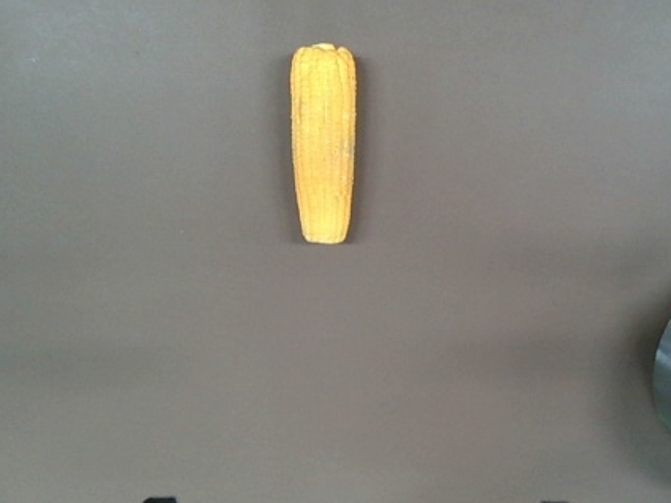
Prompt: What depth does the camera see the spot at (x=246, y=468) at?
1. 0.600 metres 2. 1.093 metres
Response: 1

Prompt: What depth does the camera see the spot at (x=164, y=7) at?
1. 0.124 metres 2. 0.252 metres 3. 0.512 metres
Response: 3

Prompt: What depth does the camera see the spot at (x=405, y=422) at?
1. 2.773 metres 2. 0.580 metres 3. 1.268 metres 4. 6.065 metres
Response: 2

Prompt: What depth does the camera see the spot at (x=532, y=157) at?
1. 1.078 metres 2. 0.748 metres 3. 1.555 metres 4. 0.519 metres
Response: 4

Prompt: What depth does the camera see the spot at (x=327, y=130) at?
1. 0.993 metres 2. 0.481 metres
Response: 2

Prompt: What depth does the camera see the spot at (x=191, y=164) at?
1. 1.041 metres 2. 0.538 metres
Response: 2

